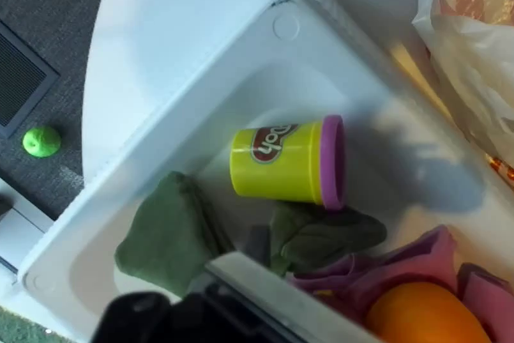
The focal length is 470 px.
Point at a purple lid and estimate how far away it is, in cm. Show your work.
Location: (334, 163)
Endpoints: (332, 115), (332, 209)
Size in the image = 209 - 115 = 94 px
Physical size ≈ 4.9 cm
Distance from the camera = focal length * physical size / size in the image = 470 * 4.9 / 94 = 24.5 cm
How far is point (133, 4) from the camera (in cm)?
39.5
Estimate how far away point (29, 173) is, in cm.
124.2
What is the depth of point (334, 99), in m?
0.252
